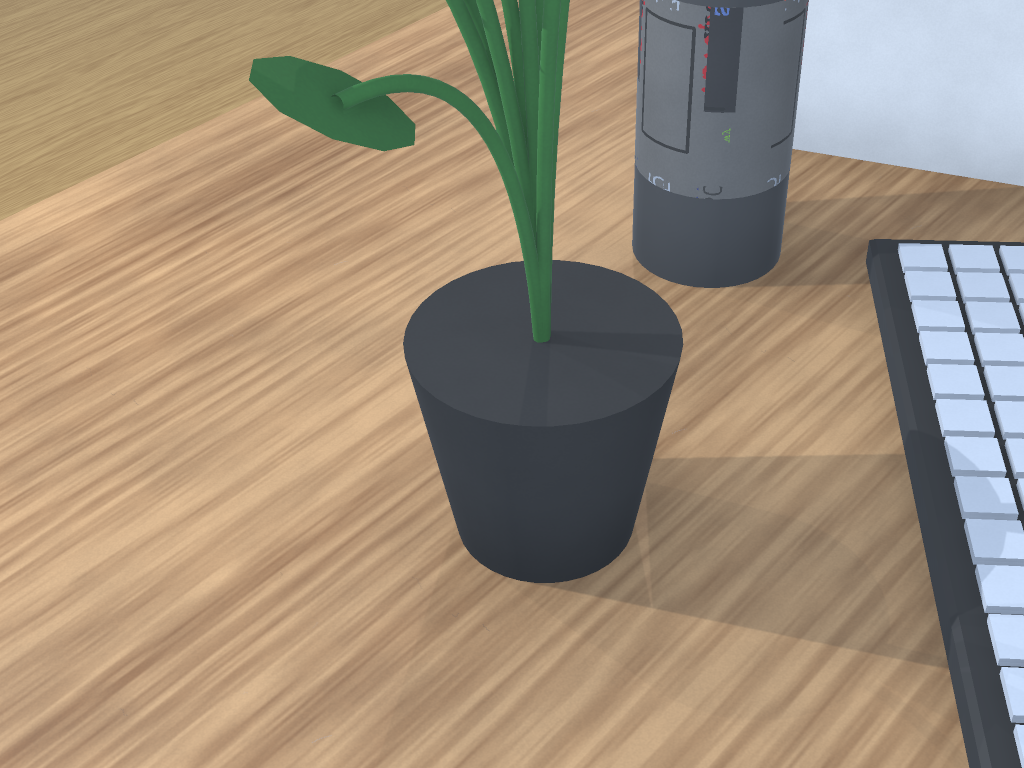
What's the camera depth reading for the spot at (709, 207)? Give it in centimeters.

52.4 centimeters

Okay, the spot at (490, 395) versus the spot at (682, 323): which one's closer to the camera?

The spot at (490, 395)

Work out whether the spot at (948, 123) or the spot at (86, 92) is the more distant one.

The spot at (86, 92)

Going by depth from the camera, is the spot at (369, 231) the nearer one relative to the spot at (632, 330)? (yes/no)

No

